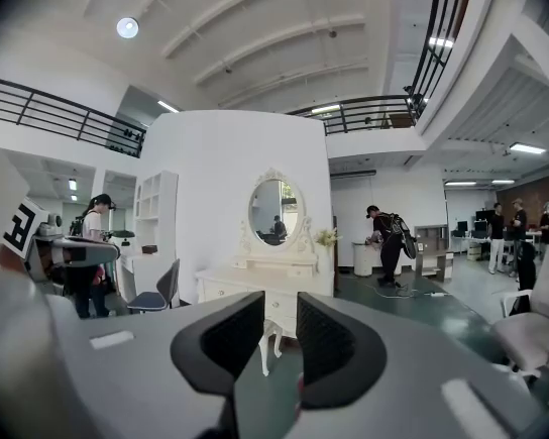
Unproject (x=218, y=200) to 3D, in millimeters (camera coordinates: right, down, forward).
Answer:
(-604, -206, 1592)

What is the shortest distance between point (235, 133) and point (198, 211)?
1003 mm

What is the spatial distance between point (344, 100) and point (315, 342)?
3851 millimetres

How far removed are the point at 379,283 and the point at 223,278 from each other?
2.909 m

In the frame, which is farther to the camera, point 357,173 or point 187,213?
point 357,173

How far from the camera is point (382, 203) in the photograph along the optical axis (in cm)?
308.8

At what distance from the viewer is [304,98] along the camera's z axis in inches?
172.33

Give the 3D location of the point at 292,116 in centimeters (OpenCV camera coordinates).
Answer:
(16.2, -98.5, 129.1)

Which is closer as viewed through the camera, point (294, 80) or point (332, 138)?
point (332, 138)

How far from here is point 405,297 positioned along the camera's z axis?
1.725m

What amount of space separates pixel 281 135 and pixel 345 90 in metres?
4.872

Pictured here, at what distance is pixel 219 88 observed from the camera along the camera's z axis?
4.275 metres

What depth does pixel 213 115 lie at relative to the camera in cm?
175.5

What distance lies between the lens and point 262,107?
4.761m

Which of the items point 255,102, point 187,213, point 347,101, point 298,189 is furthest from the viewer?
point 255,102

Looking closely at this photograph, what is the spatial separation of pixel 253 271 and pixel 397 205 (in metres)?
3.563

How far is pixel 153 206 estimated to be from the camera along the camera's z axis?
188.1cm

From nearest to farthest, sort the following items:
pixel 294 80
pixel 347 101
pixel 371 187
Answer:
pixel 347 101 → pixel 371 187 → pixel 294 80

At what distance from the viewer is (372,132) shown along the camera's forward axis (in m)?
2.214

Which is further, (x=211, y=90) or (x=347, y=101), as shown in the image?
(x=211, y=90)

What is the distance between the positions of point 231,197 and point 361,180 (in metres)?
3.199

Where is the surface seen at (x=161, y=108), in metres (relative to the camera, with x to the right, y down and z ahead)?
(-3.637, -3.543, 3.623)

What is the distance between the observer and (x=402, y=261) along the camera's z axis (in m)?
2.744
